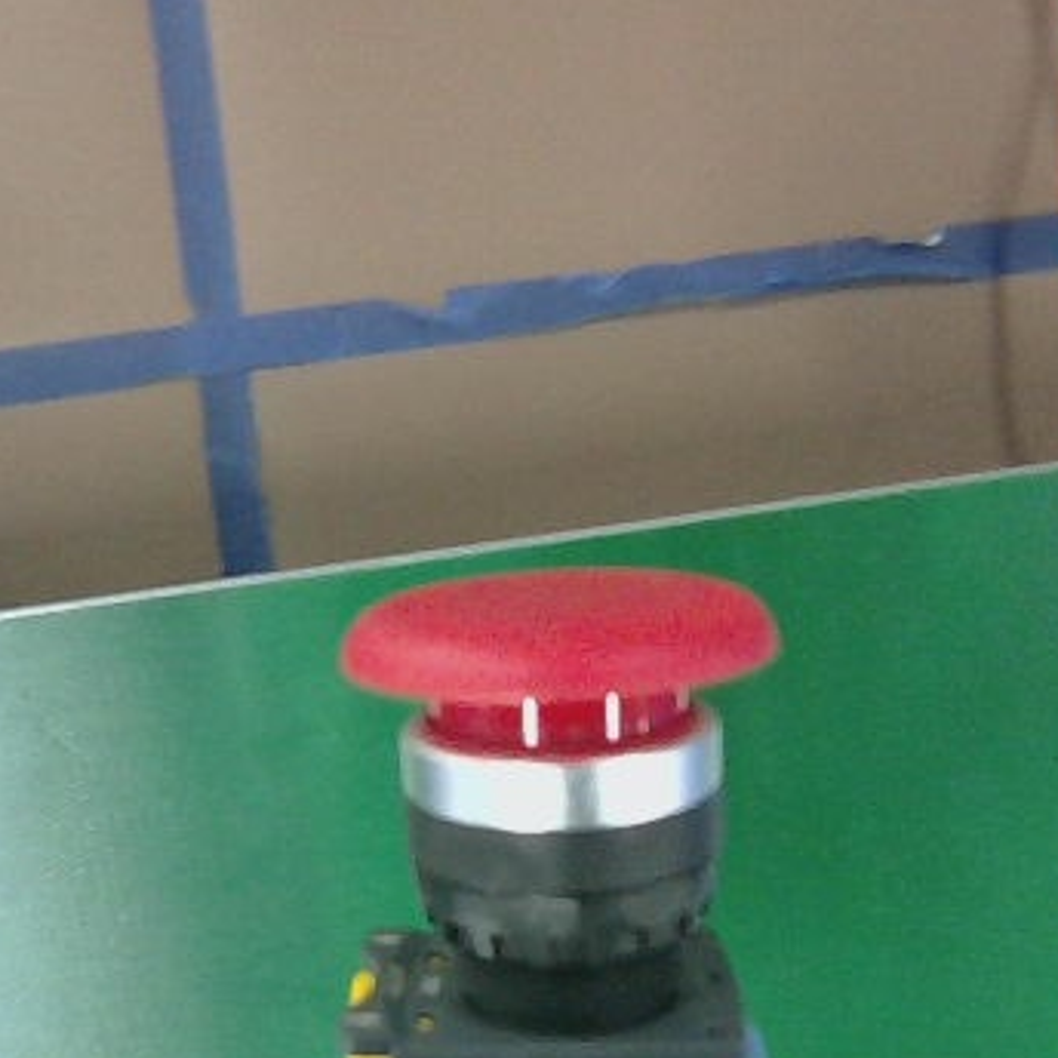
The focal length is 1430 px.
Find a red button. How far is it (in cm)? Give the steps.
Location: (542, 659)
Edges: (349, 675), (776, 647)
Span in the image = √((776 - 349)² + (675 - 647)²) = 428 px
Real span ≈ 4.2 cm
Distance = focal length × real span / span in the image = 1430 × 4.2 / 428 = 14.0 cm
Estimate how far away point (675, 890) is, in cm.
13.6
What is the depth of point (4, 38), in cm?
25.7
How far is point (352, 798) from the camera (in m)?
0.203
